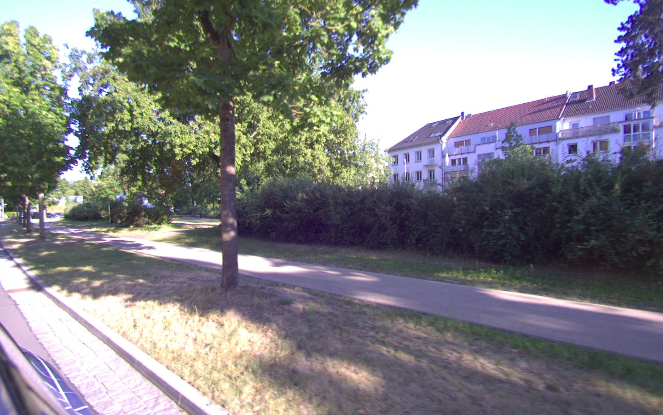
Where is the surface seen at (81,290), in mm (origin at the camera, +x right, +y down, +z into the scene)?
(-6656, 2225, 9354)

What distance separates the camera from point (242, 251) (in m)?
14.7

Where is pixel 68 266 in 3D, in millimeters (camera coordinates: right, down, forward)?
(-10521, 2387, 14057)

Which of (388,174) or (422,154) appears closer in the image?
(422,154)

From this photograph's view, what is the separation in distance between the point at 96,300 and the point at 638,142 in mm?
49328

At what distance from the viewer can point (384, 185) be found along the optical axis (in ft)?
172

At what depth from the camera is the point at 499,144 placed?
48.9 metres

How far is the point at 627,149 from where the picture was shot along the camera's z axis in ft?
124

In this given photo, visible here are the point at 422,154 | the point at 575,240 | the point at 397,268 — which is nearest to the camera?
the point at 575,240

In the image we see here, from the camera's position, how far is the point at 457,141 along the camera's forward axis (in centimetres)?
5492

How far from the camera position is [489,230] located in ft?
22.6

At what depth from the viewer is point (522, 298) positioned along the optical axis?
6224mm

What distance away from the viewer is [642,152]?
1450 inches

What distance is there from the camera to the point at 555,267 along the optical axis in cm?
670

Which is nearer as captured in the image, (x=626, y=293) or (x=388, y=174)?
(x=626, y=293)

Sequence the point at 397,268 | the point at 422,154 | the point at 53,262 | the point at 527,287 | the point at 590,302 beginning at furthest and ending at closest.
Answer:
the point at 422,154 → the point at 53,262 → the point at 397,268 → the point at 527,287 → the point at 590,302

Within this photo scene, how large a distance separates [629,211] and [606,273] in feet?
3.78

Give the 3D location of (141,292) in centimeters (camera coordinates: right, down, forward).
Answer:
(-468, 212, 875)

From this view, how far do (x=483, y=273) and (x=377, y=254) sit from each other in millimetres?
4449

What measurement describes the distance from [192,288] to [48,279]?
6505 millimetres

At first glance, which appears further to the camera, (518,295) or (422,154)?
(422,154)

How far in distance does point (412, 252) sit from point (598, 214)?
4.28 meters

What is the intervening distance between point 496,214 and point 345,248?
444 centimetres
